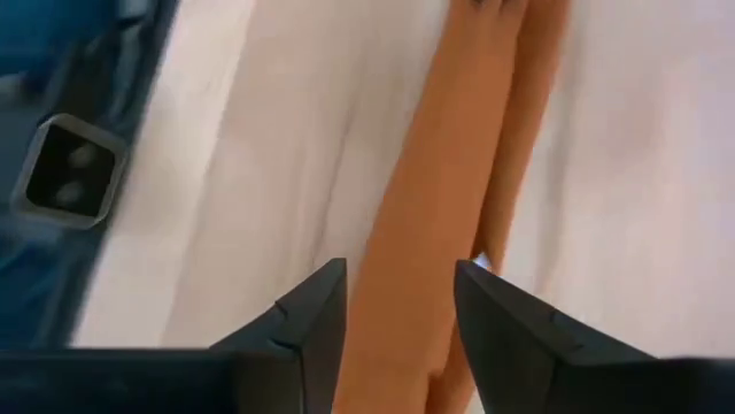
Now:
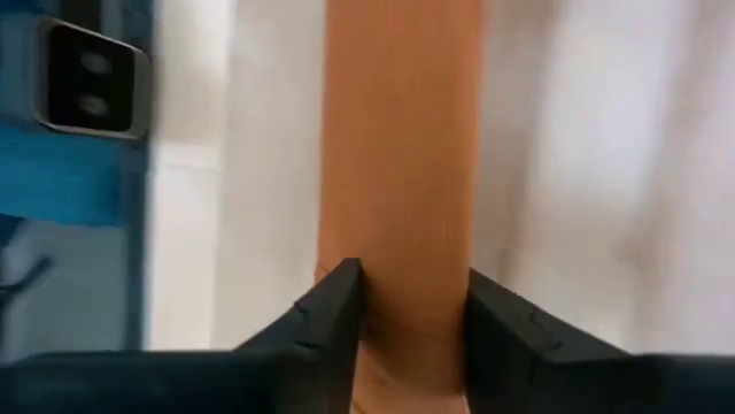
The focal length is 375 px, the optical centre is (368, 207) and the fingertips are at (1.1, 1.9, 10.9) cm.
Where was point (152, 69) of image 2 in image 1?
[126, 167]
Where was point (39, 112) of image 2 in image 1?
[26, 195]
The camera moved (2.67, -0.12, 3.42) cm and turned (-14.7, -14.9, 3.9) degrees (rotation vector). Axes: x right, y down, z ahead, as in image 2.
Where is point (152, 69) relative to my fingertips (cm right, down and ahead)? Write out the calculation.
Same point in image 1: (126, 167)
Lens distortion: small
Without the rotation = (126, 167) rotated by (14.7, 14.9, -3.9) degrees = (233, 88)
Shift in x = 233 - 152 = 81 px
Pixels from centre = 233 - 368 = -135 px
Depth = (focal length · move right - pixels from centre · move ahead) / shift = (375 · 2.67 - (-135) · 3.42) / 81 = (1001.25 - (-461.7)) / 81 = 1462.95 / 81 = 18.1 cm
Right of the camera ≈ -10.6 cm
Down from the camera ≈ -6.7 cm
Offset = (right, down, depth) - fingertips = (-10.6, -6.7, 18.1) - (1.1, 1.9, 10.9) = (-11.7, -8.6, 7.2) cm
Between the fingers? no
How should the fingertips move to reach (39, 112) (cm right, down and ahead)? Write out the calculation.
Same point in image 1: (26, 195)
Lens distortion: small
Without the rotation = (26, 195) rotated by (14.7, 14.9, -3.9) degrees = (163, 123)
Shift in x = 163 - 39 = 124 px
Pixels from centre = 163 - 368 = -205 px
Depth = (focal length · move right - pixels from centre · move ahead) / shift = (375 · 2.67 - (-205) · 3.42) / 124 = (1001.25 - (-701.1)) / 124 = 1702.35 / 124 = 13.7 cm
Right of the camera ≈ -12.2 cm
Down from the camera ≈ -3.5 cm
Offset = (right, down, depth) - fingertips = (-12.2, -3.5, 13.7) - (1.1, 1.9, 10.9) = (-13.3, -5.4, 2.8) cm
Between the fingers? no
